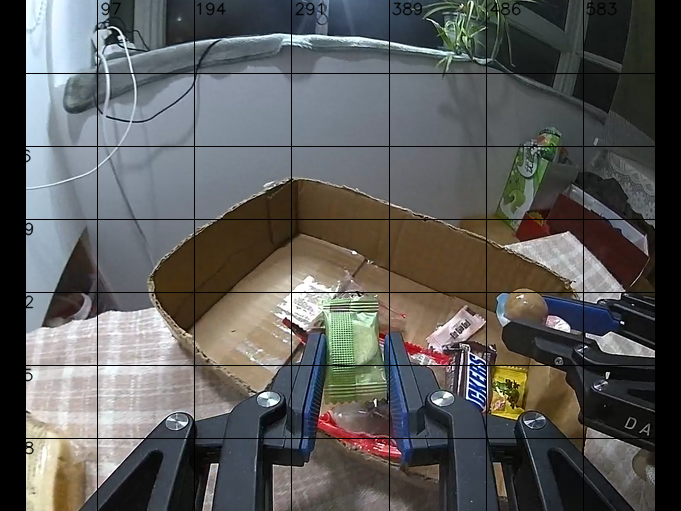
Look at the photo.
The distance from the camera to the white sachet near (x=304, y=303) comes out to 22.7 cm.
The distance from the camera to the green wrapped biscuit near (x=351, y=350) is 11.5 cm.
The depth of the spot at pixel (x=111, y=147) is 42.9 cm.
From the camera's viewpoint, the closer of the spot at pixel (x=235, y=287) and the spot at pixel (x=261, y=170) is the spot at pixel (x=235, y=287).
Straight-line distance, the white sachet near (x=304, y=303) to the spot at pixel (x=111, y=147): 51.5 cm.
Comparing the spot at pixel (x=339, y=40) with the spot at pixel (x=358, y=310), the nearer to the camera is the spot at pixel (x=358, y=310).
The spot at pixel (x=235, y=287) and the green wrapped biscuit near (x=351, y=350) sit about 15.0 cm from each other.
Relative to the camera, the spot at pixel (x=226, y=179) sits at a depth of 55.6 cm.
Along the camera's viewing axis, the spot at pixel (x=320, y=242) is 28.3 cm out.
